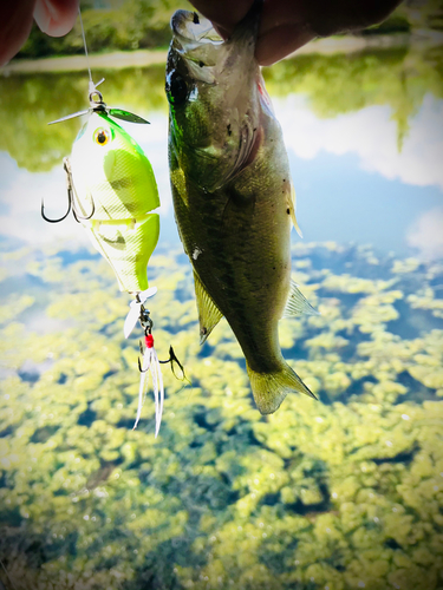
The fishing lure at column 119, row 217 less wide than 0.1 meters?
yes
How far should the jaws open to grab the treble hook at column 69, row 198 in meters?
~0.022 meters
How far back from the lens is the fishing lure at column 119, row 217 in meters?
~0.190 meters
